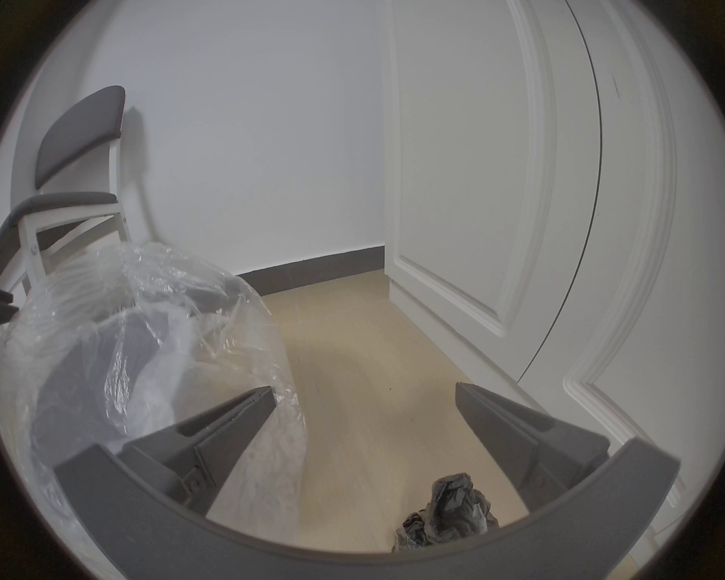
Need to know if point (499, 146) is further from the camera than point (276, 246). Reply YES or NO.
NO
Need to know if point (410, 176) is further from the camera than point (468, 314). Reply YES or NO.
YES
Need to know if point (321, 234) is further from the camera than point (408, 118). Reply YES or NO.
YES
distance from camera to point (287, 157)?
Point (287, 157) sits about 47.4 cm away.
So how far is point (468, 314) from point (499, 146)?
roughly 23.5 cm
